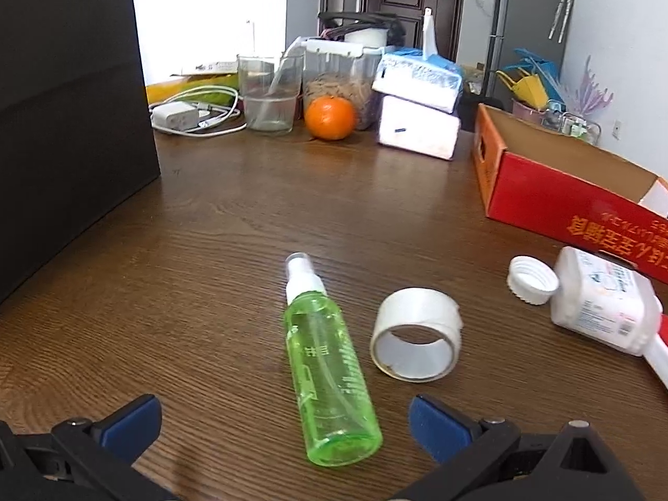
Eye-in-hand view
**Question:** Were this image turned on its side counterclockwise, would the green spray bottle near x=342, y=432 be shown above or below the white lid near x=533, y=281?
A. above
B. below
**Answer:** B

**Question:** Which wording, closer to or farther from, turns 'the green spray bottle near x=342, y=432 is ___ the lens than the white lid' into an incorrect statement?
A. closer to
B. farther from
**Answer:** B

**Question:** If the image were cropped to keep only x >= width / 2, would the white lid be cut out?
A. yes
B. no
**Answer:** B

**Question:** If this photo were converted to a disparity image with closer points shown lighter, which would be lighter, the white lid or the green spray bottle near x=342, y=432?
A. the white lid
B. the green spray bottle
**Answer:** B

